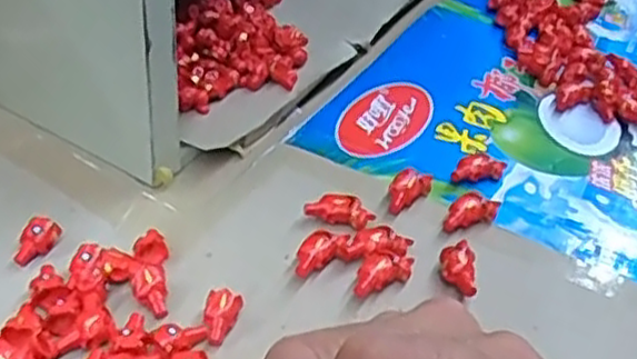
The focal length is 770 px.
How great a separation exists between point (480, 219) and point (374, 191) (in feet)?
0.214

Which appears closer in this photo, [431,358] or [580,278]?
[431,358]

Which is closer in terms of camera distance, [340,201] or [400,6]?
[340,201]

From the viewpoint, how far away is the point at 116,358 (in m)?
0.337

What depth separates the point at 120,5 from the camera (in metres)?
0.387

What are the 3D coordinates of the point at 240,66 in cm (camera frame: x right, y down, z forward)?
(-5.0, -7.3, 49.9)

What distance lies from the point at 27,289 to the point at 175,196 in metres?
0.102

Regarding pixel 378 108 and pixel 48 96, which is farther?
pixel 378 108

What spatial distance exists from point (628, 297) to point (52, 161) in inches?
13.23

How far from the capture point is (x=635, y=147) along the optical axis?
51.4 cm

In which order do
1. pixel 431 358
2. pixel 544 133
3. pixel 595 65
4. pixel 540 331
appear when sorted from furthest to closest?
pixel 595 65 → pixel 544 133 → pixel 540 331 → pixel 431 358

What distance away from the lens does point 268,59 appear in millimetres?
506

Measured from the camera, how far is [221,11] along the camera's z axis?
0.520 m

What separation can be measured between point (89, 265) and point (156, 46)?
0.116 metres

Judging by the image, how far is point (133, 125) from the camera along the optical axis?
0.429m

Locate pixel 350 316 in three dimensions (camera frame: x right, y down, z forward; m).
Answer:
(0.016, 0.067, 0.379)

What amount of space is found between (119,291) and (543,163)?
27.5 centimetres

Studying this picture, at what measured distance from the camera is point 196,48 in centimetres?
50.8

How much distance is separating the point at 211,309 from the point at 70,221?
11.3 centimetres

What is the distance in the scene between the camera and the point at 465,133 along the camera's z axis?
509mm

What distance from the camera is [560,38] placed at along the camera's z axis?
1.948 feet

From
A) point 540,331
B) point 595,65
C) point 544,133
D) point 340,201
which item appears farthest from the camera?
point 595,65

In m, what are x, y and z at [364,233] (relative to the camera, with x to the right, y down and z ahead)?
(0.024, 0.029, 0.409)
